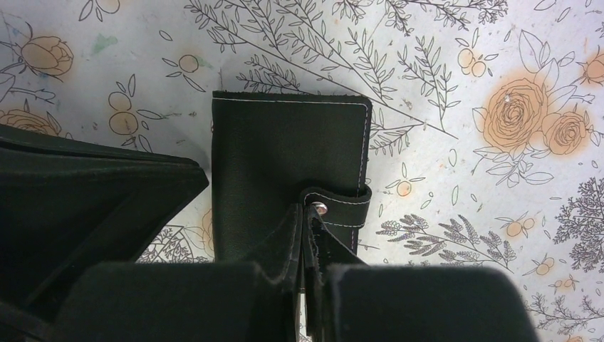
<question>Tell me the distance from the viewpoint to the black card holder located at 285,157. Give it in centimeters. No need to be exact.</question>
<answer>15cm.</answer>
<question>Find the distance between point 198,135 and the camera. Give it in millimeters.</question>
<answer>152mm.</answer>
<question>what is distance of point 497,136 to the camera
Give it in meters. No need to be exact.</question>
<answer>0.18m.</answer>
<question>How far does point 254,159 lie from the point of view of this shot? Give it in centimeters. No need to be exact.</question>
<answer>15cm.</answer>
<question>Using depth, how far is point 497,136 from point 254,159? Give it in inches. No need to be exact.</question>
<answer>6in.</answer>
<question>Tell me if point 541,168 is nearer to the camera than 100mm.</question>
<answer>Nope.</answer>
